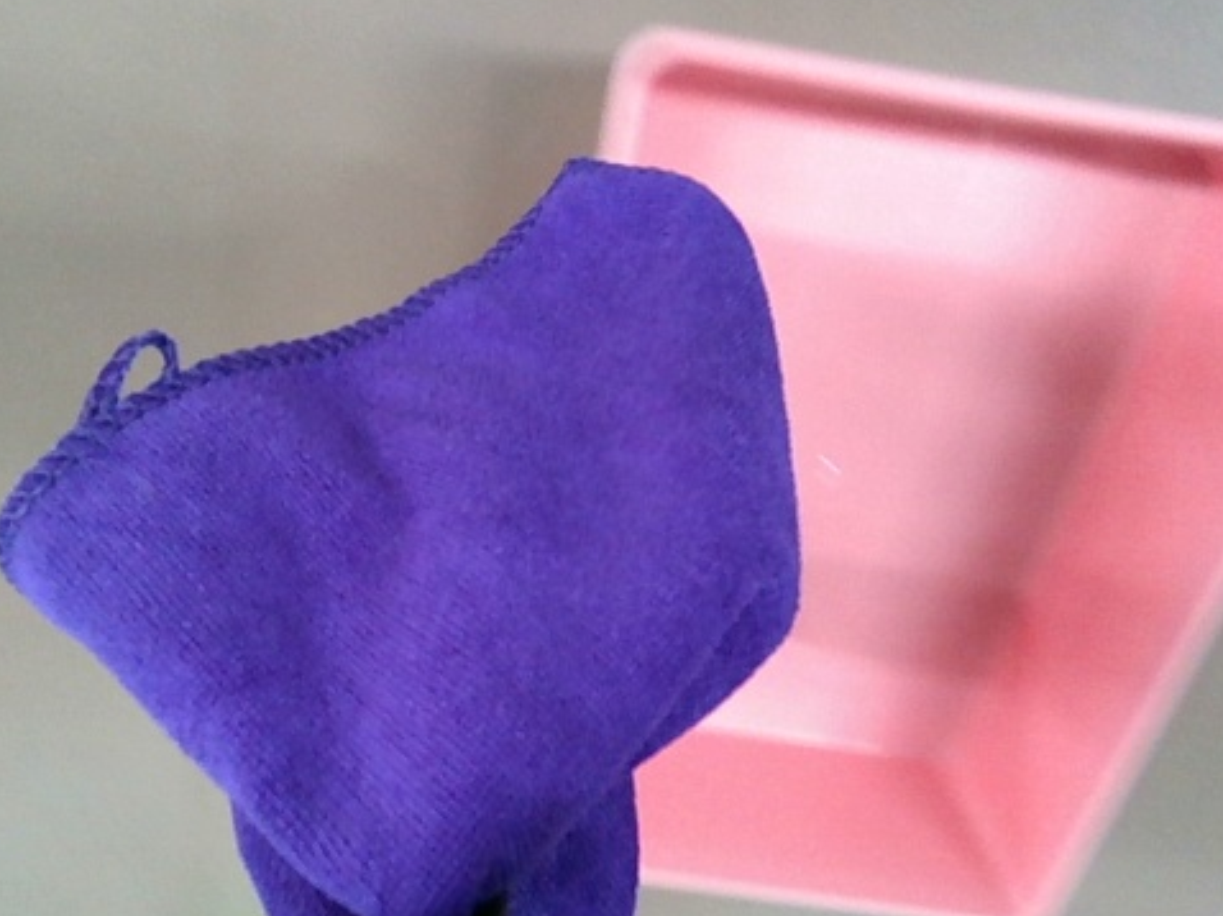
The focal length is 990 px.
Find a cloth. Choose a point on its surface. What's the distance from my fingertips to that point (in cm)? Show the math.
Where the fingertips would meet: pixel (458, 896), depth ~ 16.4 cm
Cloth: pixel (423, 564), depth ~ 15.0 cm
Ahead = object depth - fingertip depth = 15.0 - 16.4 = -1.4 cm
Right of the fingertips ~ -0.4 cm
Down from the fingertips ~ -5.6 cm
Straight-line distance = sqrt(ahead**2 + right**2 + down**2) = sqrt((-1.4)**2 + (-0.4)**2 + (-5.6)**2) = 5.8 cm
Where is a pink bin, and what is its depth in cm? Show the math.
Pixel: (1055, 308)
Opposite edges: (886, 911), (992, 88)
Span in pixels = sqrt((992 - 886)**2 + (911 - 88)**2) = 830 px
Physical span ~ 32.8 cm
Depth = focal length * physical span / span in pixels = 990 * 32.8 / 830 = 39.1 cm
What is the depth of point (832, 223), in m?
0.39
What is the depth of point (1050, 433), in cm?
42.3
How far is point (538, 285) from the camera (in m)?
0.16
